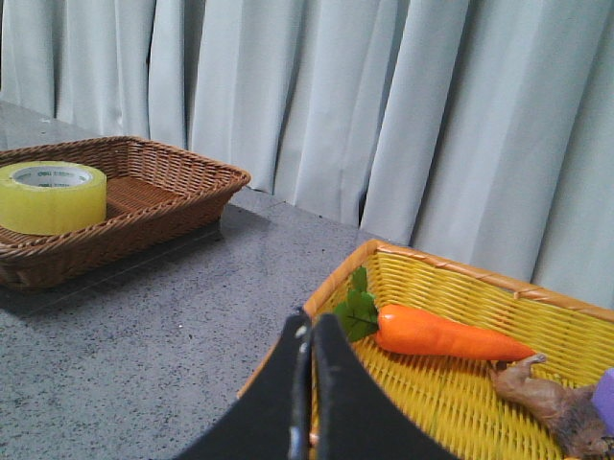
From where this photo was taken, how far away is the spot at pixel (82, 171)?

roughly 0.552 m

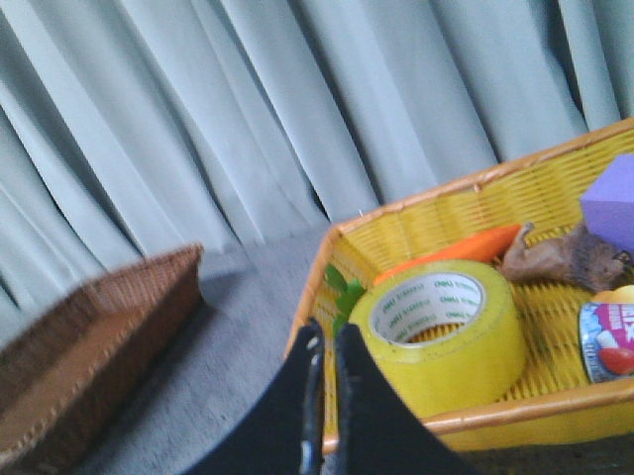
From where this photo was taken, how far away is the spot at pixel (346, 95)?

roughly 0.636 m

